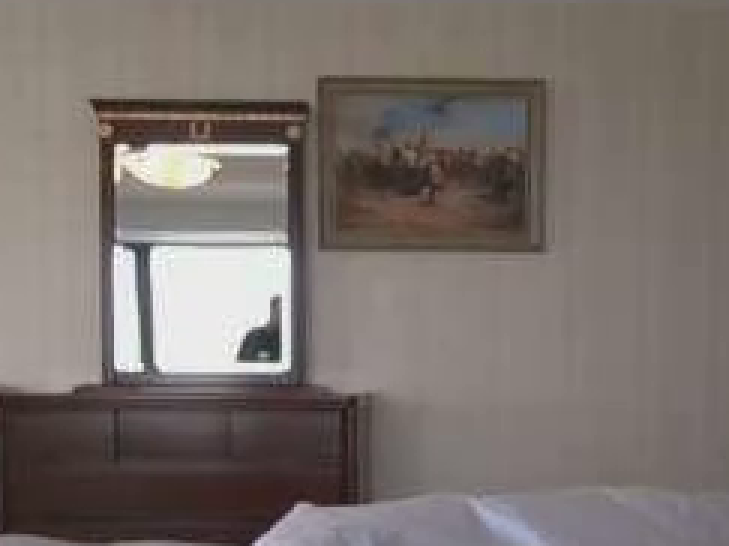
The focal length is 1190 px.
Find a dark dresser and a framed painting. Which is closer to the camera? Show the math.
Dark dresser: at (103, 463), depth ≈ 371.8 cm
Framed painting: at (430, 163), depth ≈ 416.7 cm
Compare the depths: 371.8 < 416.7
Closer to the camera: dark dresser
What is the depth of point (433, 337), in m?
4.22
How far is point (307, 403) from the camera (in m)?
3.74
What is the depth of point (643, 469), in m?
4.27
